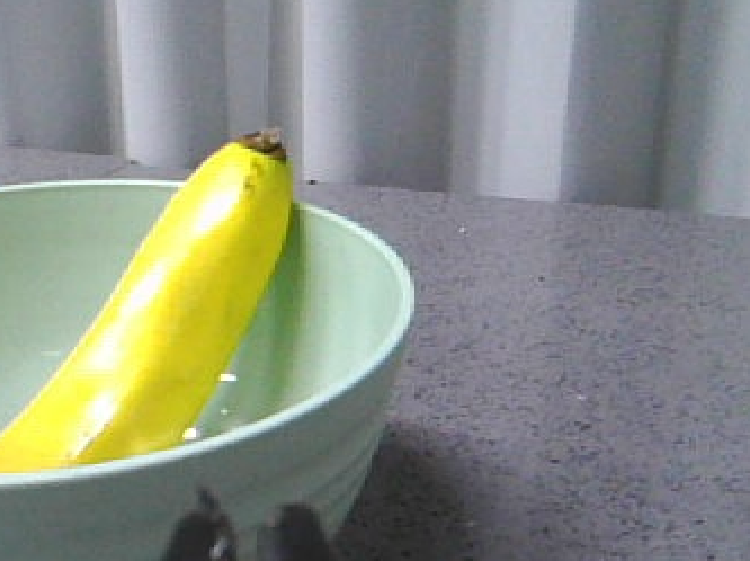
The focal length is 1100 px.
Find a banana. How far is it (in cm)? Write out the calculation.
Pixel: (156, 325)
Edge pixels: (108, 300), (215, 386)
Size in pixels = √((215 − 108)² + (386 − 300)²) = 137 px
Physical size ≈ 4.3 cm
Distance from the camera = focal length × physical size / size in pixels = 1100 × 4.3 / 137 = 34.5 cm
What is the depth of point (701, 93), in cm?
64.1
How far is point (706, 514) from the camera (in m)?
0.355
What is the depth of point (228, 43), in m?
0.745
